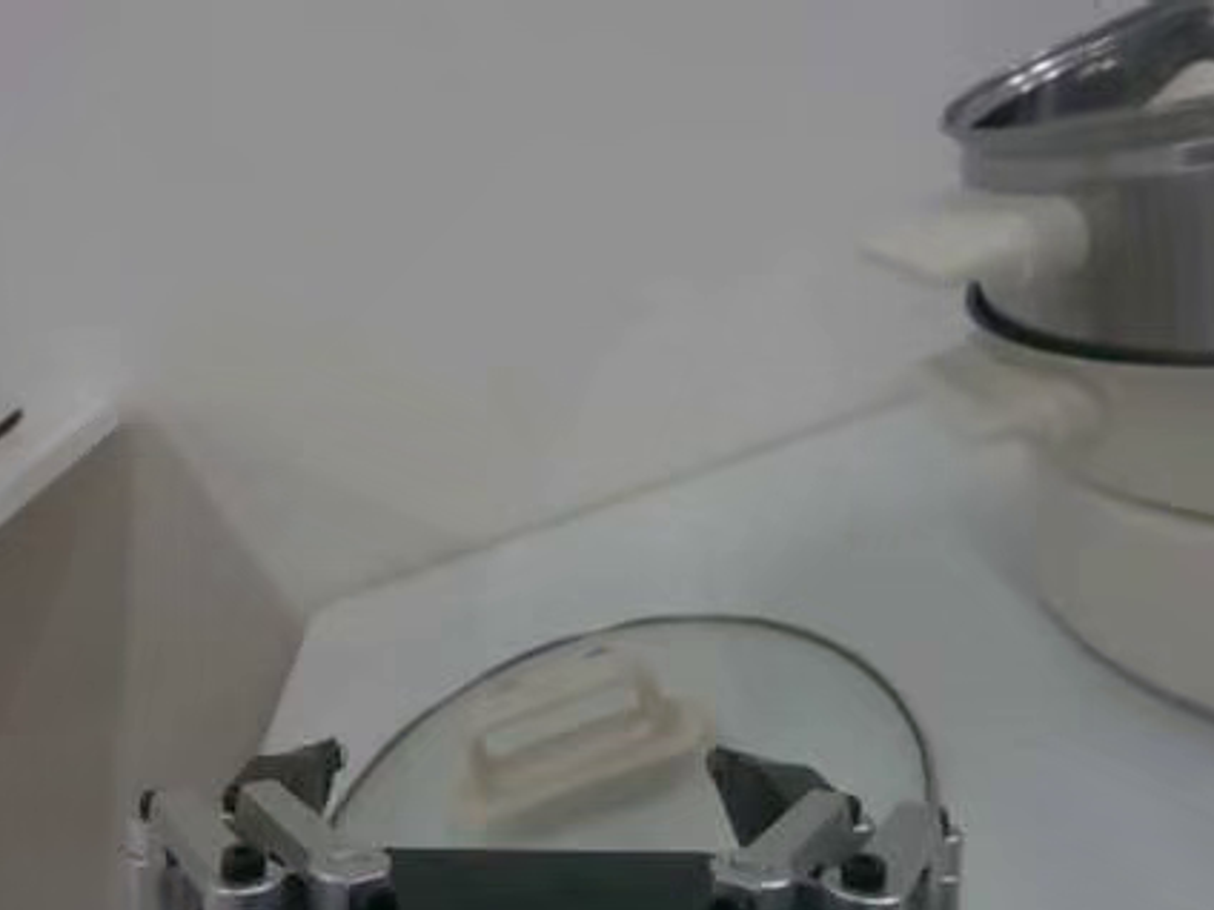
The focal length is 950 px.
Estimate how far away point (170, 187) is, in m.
0.61
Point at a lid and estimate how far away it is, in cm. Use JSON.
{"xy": [554, 759], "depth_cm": 39.3}
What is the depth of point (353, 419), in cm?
67.0
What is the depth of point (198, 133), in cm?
59.9
